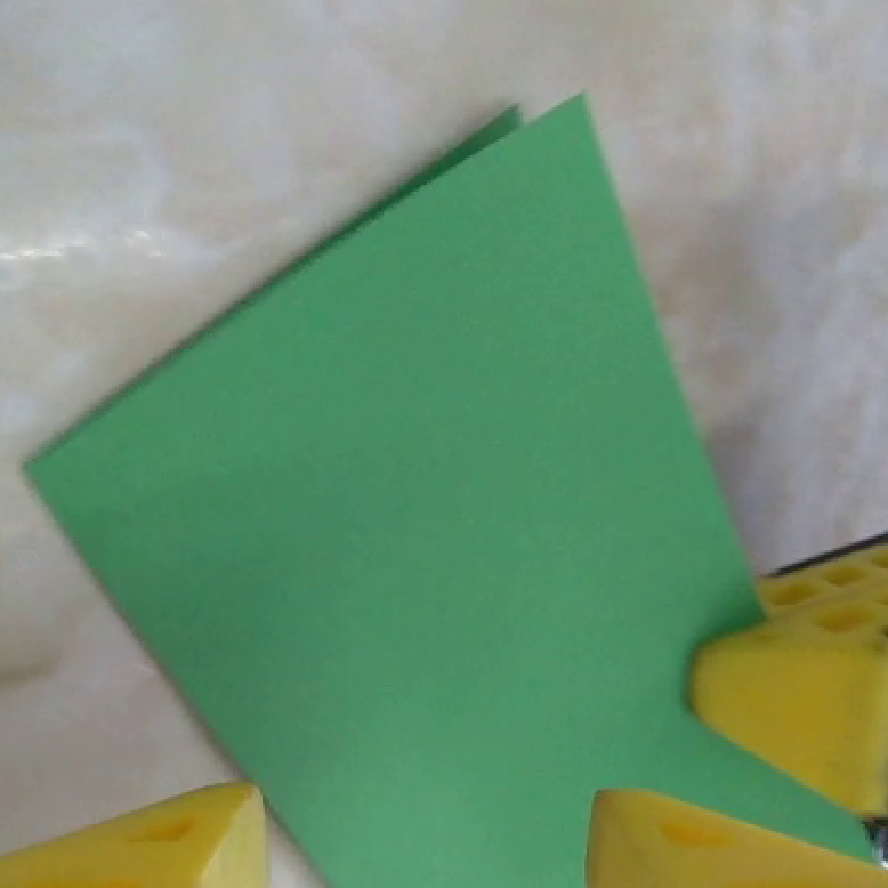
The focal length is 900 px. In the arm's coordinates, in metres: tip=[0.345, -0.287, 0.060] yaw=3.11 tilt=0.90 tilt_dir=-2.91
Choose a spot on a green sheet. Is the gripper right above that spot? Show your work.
Green sheet: at (407, 523)
Going straight down, the gripper lands at: (186, 708)
Offset right in the picture ≈ 0.037 m
Offset up in the picture ≈ 0.019 m
Picture right, in the arm's axes = (cos(yaw), sin(yaw)) = (cos(3.11), sin(3.11)) = (-1.000, 0.032)
Picture up, in the arm's axes = (-sin(yaw), cos(yaw)) = (-0.032, -1.000)
Move = offset right · picture right + offset up · picture up = 0.037 · (-1.000, 0.032) + 0.019 · (-0.032, -1.000) = (-0.038, -0.018) m
Target = tip + move = (0.345, -0.287) + (-0.038, -0.018) = (0.307, -0.305) m
Length of the move = √((-0.038)² + (-0.018)²) = 0.042 m
Lined up (within 0.02 m)? 0.042 ≥ 0.02, so no
